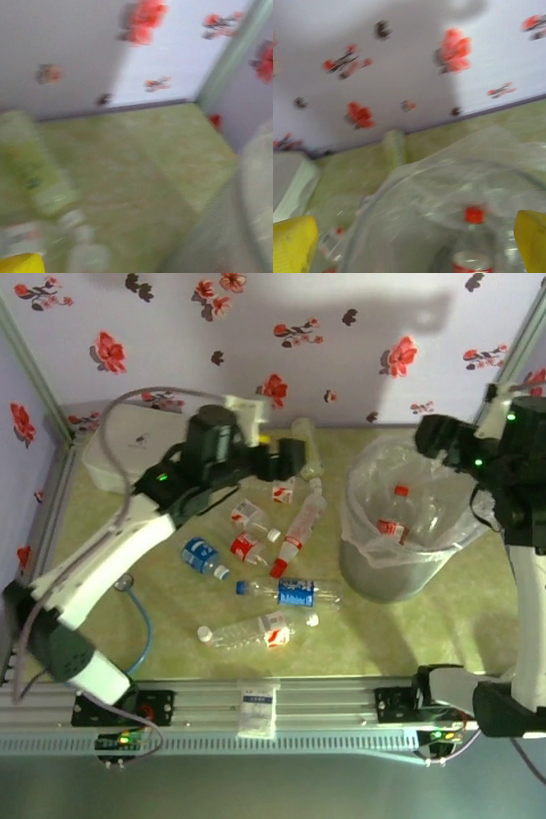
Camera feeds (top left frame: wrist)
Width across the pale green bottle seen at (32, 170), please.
0.060m.
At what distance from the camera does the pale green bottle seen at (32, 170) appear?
0.435m.
